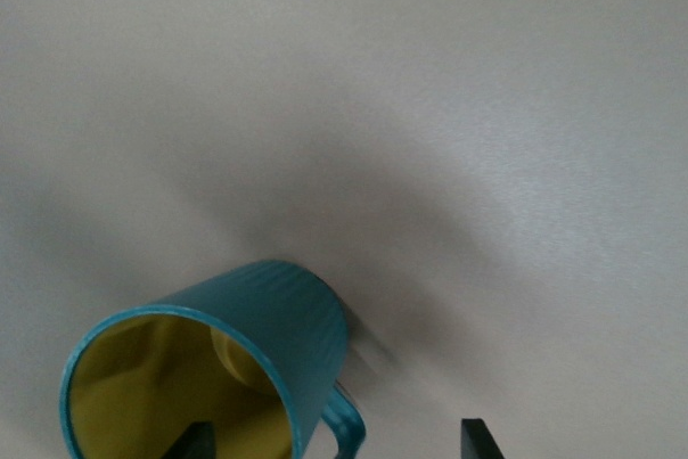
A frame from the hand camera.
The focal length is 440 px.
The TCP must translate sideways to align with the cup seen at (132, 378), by 85 millimetres to the left.
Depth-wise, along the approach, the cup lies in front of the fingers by 18 millimetres.
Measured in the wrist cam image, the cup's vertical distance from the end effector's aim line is 13 millimetres up.
